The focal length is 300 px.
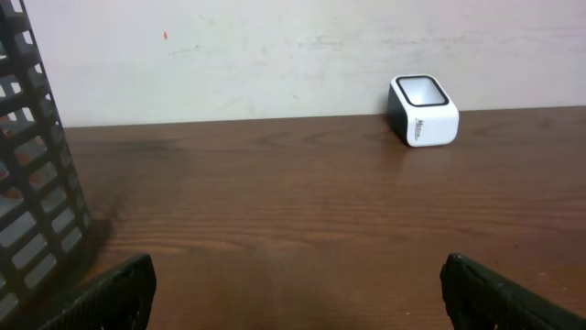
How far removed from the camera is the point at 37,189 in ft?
0.760

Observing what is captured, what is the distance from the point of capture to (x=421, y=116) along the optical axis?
0.472 m

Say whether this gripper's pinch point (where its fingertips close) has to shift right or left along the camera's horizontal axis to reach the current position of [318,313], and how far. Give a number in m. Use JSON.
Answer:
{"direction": "right", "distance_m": 0.020}

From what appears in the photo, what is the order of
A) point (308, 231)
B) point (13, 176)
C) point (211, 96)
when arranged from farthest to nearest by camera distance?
point (211, 96) → point (308, 231) → point (13, 176)

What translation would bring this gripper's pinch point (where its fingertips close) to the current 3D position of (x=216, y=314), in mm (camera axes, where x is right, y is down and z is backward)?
(-69, 97, -164)

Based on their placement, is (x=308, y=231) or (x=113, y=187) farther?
(x=113, y=187)

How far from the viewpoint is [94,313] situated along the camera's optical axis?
0.069 metres

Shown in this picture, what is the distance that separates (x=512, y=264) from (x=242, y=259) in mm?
272

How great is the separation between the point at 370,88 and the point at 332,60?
0.313 ft

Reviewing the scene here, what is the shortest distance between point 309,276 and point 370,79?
1.405 ft

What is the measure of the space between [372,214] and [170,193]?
10.70 inches

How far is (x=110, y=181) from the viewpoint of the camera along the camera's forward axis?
0.444m

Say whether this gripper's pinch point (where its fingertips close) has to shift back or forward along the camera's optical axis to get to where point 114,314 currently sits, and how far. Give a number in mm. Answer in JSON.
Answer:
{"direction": "back", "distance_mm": 17}

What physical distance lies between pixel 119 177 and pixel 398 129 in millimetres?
468

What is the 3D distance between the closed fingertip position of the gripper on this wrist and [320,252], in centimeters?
22.9

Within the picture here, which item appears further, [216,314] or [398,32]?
[398,32]

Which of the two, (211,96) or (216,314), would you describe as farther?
(211,96)

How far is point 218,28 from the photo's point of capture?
53.1cm

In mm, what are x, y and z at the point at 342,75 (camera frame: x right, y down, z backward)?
(92, -176, -580)

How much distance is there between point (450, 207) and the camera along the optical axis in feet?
1.205

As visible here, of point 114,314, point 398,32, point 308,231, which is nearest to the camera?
point 114,314

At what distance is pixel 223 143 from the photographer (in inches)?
21.04

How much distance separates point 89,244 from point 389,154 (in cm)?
42.7

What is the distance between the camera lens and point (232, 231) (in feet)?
1.138

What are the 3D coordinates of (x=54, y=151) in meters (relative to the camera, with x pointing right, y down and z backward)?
(-0.201, -0.012, -0.245)

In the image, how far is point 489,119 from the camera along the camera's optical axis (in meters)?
0.582

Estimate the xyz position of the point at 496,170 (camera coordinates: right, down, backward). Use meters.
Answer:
(0.296, 0.006, -0.435)
